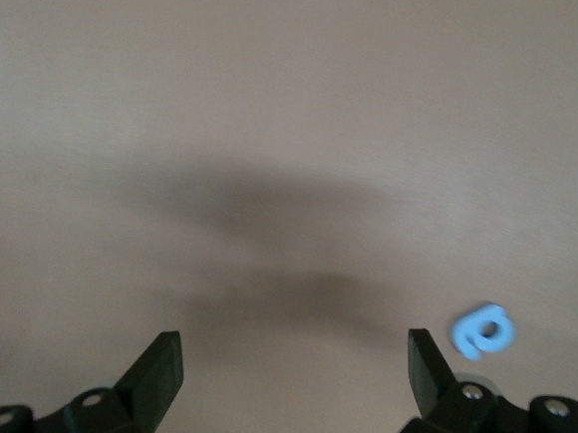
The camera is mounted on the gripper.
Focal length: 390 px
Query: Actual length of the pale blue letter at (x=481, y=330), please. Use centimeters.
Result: 4 cm.
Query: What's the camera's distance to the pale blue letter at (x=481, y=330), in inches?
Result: 9 in.
